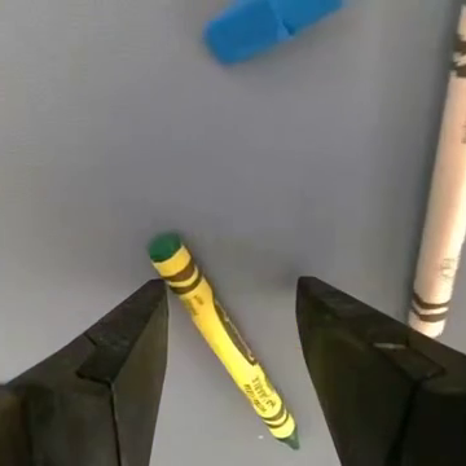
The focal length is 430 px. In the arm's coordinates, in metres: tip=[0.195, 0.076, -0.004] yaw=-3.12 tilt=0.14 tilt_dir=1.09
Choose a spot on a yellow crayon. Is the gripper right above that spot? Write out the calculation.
Yellow crayon: pixel (218, 329)
Where the gripper would land: (231, 291)
Gap right in the image ≈ -0.002 m
Gap up in the image ≈ -0.009 m
Image right, in the arm's axes = (cos(yaw), sin(yaw)) = (cos(-3.12), sin(-3.12)) = (-1.000, -0.022)
Image up, in the arm's axes = (-sin(yaw), cos(yaw)) = (0.022, -1.000)
Move = gap right × image right + gap up × image up = -0.002 × (-1.000, -0.022) + (-0.009) × (0.022, -1.000) = (0.002, 0.009) m
Target = tip + move = (0.195, 0.076) + (0.002, 0.009) = (0.197, 0.085) m
Distance to move = √(0.002² + 0.009²) = 0.009 m
Lined up (within 0.02 m)? 0.009 < 0.02, so yes
